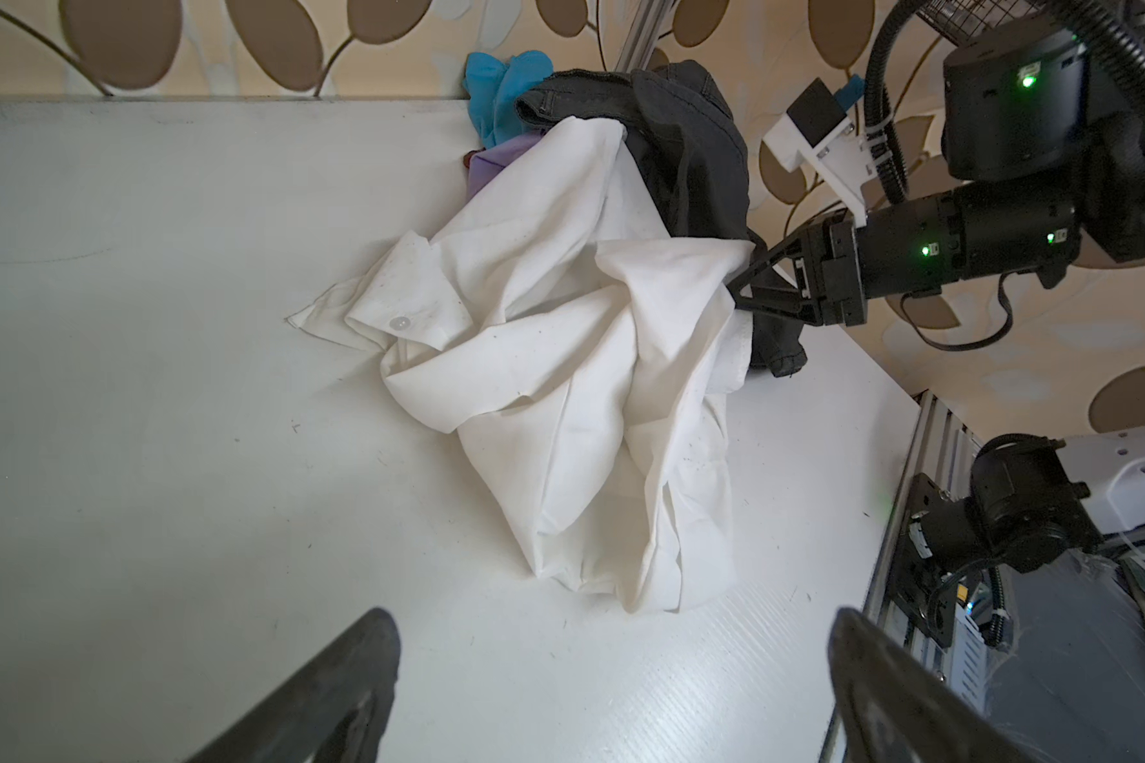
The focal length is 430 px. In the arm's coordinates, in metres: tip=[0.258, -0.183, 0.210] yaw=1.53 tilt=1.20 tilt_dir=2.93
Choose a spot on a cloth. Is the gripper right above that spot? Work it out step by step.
Cloth: at (567, 368)
Spot straight below the gripper: (464, 721)
Offset right in the image: about 0.016 m
Offset up in the image: about 0.170 m
Image right, in the arm's axes = (cos(yaw), sin(yaw)) = (cos(1.53), sin(1.53)) = (0.041, 0.999)
Image up, in the arm's axes = (-sin(yaw), cos(yaw)) = (-0.999, 0.041)
Move = offset right * image right + offset up * image up = 0.016 * (0.041, 0.999) + 0.170 * (-0.999, 0.041) = (-0.169, 0.023) m
Target = tip + move = (0.258, -0.183) + (-0.169, 0.023) = (0.089, -0.160) m
Distance to move = sqrt((-0.169)^2 + 0.023^2) = 0.171 m
Lined up (within 0.02 m)? 0.171 >= 0.02, so no
